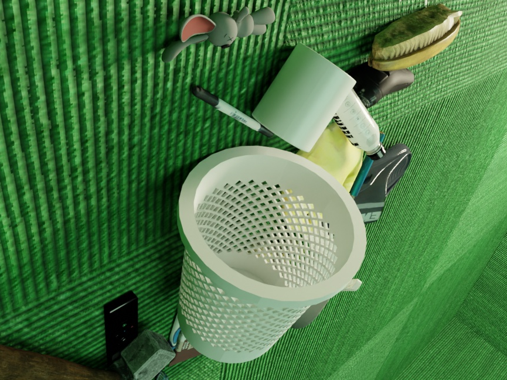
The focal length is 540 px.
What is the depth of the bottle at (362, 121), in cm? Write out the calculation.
Opposite edges: (343, 100), (381, 157)
Actual span parallel to the image plane: about 8.5 cm
Span in the image = sqrt((381 - 343)^2 + (157 - 100)^2) = 69 px
Depth = focal length * actual span / span in the image = 540 * 8.5 / 69 = 66.5 cm
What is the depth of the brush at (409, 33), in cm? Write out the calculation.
Opposite edges: (368, 58), (459, 20)
Actual span parallel to the image plane: about 13.0 cm
Span in the image = sqrt((459 - 368)^2 + (58 - 20)^2) = 99 px
Depth = focal length * actual span / span in the image = 540 * 13.0 / 99 = 70.9 cm
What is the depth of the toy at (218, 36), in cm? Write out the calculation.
Opposite edges: (166, 47), (274, 20)
Actual span parallel to the image plane: about 9.4 cm
Span in the image = sqrt((274 - 166)^2 + (47 - 20)^2) = 111 px
Depth = focal length * actual span / span in the image = 540 * 9.4 / 111 = 45.7 cm
